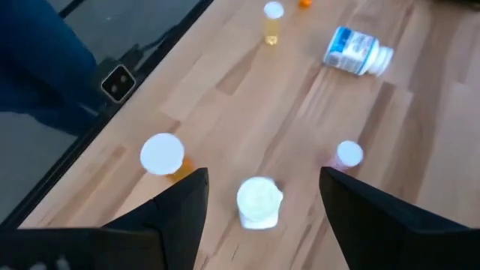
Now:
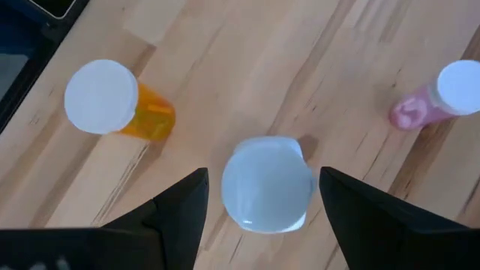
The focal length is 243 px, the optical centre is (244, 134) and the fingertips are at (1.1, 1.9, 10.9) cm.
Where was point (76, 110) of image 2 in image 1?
[149, 162]
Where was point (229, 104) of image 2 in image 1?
[229, 160]
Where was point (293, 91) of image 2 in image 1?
[269, 152]
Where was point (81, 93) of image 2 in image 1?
[151, 152]
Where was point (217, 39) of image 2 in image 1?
[222, 119]
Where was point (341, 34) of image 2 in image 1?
[297, 118]
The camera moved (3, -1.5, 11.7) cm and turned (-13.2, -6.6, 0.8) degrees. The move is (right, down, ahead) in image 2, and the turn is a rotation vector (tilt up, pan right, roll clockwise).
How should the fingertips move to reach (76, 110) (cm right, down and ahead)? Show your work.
Match in image 1: (149, 162)
Lens distortion: small
Without the rotation = (149, 162) rotated by (13.2, 6.6, -0.8) degrees = (180, 107)
Parallax in x = 180 − 76 = 104 px
Pixels from centre = 180 − 244 = -64 px
Depth = (focal length × move right − pixels from centre × move ahead) ÷ parallax = (243 × 3 − (-64) × 11.7) ÷ 104 = (729 − (-748.8)) ÷ 104 = 1477.8 ÷ 104 = 14.2 cm
Right of the camera ≈ -10.0 cm
Down from the camera ≈ -1.4 cm
Offset = (right, down, depth) − fingertips = (-10.0, -1.4, 14.2) − (1.1, 1.9, 10.9) = (-11.1, -3.3, 3.3) cm
Between the fingers? no
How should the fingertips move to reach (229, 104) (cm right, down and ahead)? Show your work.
Match in image 1: (229, 160)
Lens distortion: small
Without the rotation = (229, 160) rotated by (13.2, 6.6, -0.8) degrees = (257, 104)
Parallax in x = 257 − 229 = 28 px
Pixels from centre = 257 − 244 = 13 px
Depth = (focal length × move right − pixels from centre × move ahead) ÷ parallax = (243 × 3 − 13 × 11.7) ÷ 28 = (729 − 152.1) ÷ 28 = 576.9 ÷ 28 = 20.6 cm
Right of the camera = (x − centre x) × depth ÷ focal length = (229 − 244) × 20.6 ÷ 243 = -1.3 cm
Down from the camera = (y − centre y) × depth ÷ focal length = (104 − 134) × 20.6 ÷ 243 = -2.5 cm
Offset = (right, down, depth) − fingertips = (-1.3, -2.5, 20.6) − (1.1, 1.9, 10.9) = (-2.4, -4.4, 9.7) cm
Between the fingers? no
